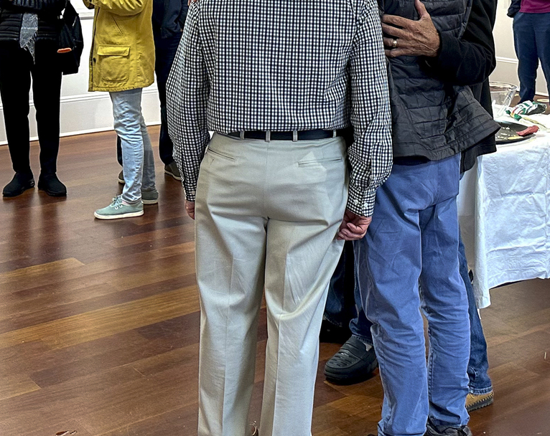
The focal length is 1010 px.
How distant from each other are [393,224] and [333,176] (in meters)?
0.30

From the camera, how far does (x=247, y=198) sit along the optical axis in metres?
2.87

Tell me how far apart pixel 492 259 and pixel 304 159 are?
166 cm

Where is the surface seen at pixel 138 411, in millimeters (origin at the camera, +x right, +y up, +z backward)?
(-507, -719, -3862)

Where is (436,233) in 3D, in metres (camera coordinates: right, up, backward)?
(0.51, -0.05, -3.21)

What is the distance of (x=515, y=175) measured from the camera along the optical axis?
418 cm

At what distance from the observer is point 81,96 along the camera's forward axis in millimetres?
8958

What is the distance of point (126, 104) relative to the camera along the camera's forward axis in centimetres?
616

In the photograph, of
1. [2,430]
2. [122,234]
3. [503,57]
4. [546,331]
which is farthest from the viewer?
[503,57]

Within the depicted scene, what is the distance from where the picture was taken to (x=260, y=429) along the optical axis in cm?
316

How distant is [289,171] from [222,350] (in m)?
0.61

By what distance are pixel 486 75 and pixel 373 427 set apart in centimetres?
134

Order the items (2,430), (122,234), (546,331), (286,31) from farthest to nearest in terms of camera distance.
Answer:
(122,234), (546,331), (2,430), (286,31)

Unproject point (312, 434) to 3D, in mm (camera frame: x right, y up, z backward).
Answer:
(134, -766, -3659)

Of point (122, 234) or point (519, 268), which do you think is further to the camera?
point (122, 234)

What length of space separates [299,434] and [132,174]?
3.52m

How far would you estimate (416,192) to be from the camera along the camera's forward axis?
3.07 metres

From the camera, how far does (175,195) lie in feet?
22.7

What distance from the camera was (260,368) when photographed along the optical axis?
421cm

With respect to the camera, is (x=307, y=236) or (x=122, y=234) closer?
(x=307, y=236)

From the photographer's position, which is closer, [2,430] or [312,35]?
[312,35]

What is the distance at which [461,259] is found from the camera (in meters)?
3.56

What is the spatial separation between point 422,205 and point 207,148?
678mm
